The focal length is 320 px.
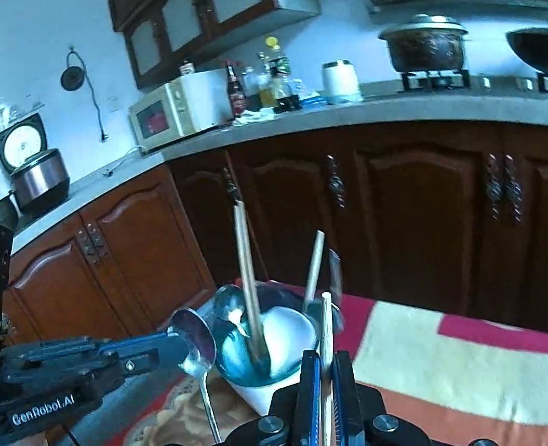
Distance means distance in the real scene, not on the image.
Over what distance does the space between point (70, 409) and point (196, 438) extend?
0.320 m

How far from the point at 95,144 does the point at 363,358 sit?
1.700m

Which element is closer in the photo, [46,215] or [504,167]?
[504,167]

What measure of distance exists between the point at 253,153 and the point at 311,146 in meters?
0.211

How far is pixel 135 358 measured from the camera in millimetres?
155

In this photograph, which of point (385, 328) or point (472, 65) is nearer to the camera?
point (385, 328)

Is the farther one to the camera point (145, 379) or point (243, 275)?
point (145, 379)

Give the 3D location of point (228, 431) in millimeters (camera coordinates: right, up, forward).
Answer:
(-68, -262, 346)

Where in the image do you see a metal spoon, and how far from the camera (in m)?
[196,345], 0.182 m

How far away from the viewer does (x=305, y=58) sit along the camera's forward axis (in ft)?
4.278

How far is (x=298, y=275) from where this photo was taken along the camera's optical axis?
3.635 feet

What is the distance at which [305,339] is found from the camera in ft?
0.955

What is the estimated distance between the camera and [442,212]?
67.4 centimetres

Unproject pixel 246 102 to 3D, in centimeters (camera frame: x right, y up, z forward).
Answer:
(-12.4, 50.5, 126.9)

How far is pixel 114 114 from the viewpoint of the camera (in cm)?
158.6

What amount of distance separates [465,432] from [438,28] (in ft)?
2.792

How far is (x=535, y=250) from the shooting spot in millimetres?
541

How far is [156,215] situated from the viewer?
1278 mm
